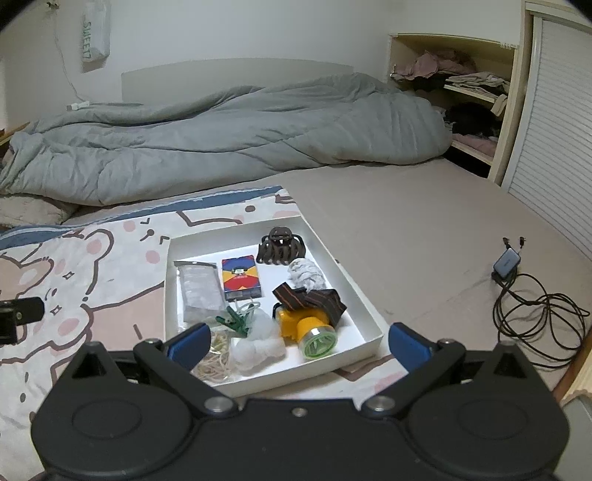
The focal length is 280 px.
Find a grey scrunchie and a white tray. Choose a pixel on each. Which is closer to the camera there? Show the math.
Grey scrunchie: pixel (307, 276), depth ≈ 42.6 cm
White tray: pixel (365, 313), depth ≈ 37.4 cm
Compare the depths: 37.4 < 42.6
Closer to the camera: white tray
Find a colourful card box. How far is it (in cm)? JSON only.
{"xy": [241, 278], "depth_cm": 44.4}
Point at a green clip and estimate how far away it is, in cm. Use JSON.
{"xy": [235, 320], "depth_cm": 36.8}
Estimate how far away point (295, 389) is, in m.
0.319
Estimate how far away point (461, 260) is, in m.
0.560
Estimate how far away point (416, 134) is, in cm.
98.8
